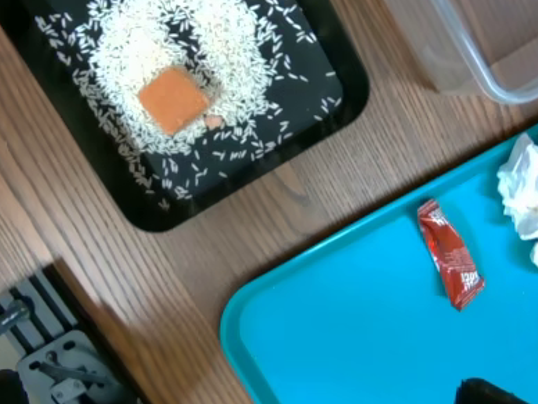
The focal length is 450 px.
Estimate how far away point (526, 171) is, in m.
0.294
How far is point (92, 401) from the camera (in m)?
0.362
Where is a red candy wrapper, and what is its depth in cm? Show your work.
Location: (463, 282)
Edges: (434, 261), (464, 244)
Span in the image = sqrt((464 - 434)^2 + (261 - 244)^2) = 34 px
Real span ≈ 2.4 cm
Depth = focal length * real span / span in the image = 450 * 2.4 / 34 = 31.8 cm
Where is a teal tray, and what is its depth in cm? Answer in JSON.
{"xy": [352, 346], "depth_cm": 36.6}
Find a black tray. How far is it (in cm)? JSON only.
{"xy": [250, 167], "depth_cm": 33.9}
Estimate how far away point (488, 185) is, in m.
0.331
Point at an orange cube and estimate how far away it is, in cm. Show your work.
Location: (174, 97)
Edges: (156, 78), (191, 121)
Span in the image = sqrt((191 - 156)^2 + (121 - 78)^2) = 55 px
Real span ≈ 3.8 cm
Depth = focal length * real span / span in the image = 450 * 3.8 / 55 = 31.1 cm
